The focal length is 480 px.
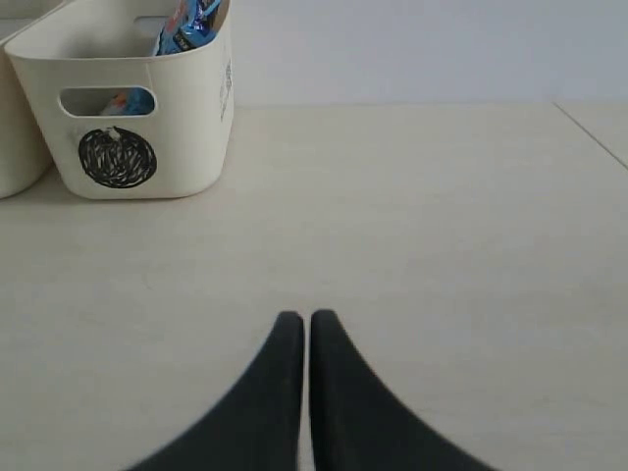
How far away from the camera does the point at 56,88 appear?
39.5 cm

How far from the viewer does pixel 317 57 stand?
0.627 m

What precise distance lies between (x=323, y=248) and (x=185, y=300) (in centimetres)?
12.1

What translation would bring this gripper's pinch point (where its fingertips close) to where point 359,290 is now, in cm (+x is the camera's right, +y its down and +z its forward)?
(3.7, 2.7, 25.4)

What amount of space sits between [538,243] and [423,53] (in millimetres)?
316

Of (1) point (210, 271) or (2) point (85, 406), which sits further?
(1) point (210, 271)

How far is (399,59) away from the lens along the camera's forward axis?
63.1 cm

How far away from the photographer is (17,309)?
35.8 cm

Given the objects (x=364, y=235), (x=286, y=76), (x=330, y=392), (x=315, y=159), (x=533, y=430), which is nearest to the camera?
(x=330, y=392)

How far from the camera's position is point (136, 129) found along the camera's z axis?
420 millimetres

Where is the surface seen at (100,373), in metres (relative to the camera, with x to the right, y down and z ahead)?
(-0.136, 0.101, 0.313)

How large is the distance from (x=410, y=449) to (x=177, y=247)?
375mm

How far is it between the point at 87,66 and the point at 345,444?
1.280 feet

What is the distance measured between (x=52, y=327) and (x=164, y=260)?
94 millimetres

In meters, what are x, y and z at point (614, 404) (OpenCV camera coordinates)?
(0.183, 0.115, 0.295)

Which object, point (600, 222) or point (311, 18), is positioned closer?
point (600, 222)

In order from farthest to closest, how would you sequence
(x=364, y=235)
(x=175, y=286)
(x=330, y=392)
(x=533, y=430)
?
(x=364, y=235)
(x=175, y=286)
(x=533, y=430)
(x=330, y=392)

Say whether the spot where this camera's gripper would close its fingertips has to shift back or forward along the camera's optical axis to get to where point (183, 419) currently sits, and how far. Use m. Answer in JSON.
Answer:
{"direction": "forward", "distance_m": 0.167}

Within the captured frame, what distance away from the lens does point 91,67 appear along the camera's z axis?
37.9 cm

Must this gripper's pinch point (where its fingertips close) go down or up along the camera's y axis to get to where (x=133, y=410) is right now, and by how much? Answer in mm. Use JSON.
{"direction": "down", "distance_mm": 85}

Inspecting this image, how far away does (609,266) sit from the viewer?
1.301 feet

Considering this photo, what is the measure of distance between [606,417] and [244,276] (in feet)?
0.848

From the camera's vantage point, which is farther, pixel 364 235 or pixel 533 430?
pixel 364 235

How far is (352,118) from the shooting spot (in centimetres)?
63.3

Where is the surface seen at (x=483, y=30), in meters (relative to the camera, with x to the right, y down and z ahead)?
(0.214, -0.231, 0.611)

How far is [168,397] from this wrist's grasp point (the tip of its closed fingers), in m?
0.215

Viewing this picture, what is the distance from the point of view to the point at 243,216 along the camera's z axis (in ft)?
1.491
